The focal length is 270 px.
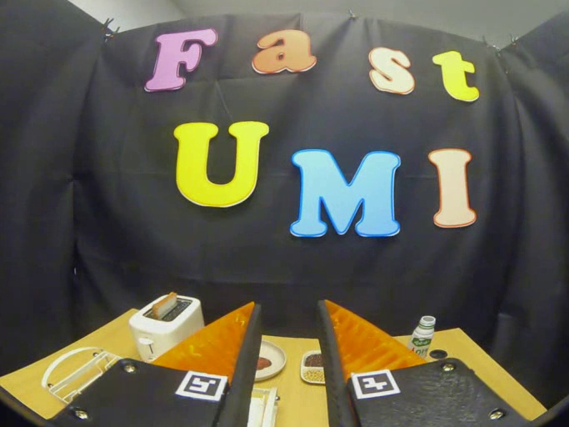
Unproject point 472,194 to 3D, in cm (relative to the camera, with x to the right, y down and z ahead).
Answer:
(66.7, -6.6, 80.3)

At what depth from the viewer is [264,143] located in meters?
0.852

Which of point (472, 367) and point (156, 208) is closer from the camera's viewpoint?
point (472, 367)

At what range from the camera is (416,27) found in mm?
834

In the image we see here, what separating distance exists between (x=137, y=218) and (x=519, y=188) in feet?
4.666

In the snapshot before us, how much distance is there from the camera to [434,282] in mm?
808

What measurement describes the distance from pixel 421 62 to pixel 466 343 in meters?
1.173

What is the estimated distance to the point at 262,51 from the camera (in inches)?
34.13

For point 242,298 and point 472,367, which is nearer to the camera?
point 472,367

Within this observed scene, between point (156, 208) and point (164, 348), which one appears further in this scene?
point (156, 208)

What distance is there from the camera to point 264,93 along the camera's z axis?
85.4 centimetres

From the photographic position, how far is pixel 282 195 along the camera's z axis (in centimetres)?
84.6

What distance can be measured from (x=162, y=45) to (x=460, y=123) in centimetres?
126.6

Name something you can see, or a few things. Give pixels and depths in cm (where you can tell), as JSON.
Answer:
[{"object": "white dish rack", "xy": [73, 374]}, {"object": "plate", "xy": [274, 356], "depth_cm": 63.9}]

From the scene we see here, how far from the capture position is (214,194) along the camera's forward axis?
0.855 m

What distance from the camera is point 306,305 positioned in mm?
838

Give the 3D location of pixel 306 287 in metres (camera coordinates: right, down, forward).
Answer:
(0.067, 0.270, 0.839)

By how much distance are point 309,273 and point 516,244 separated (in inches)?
31.26
